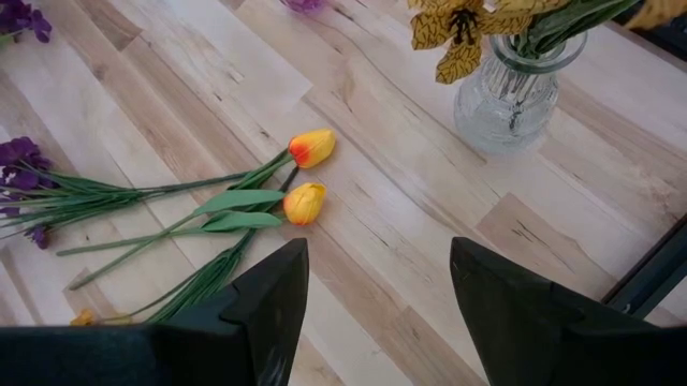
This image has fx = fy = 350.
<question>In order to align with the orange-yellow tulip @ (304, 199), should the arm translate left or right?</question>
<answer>left</answer>
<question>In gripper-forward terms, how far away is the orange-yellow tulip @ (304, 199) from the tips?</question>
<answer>187 mm</answer>
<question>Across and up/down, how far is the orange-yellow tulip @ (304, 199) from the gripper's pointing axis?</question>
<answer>49 mm to the left and 56 mm down</answer>
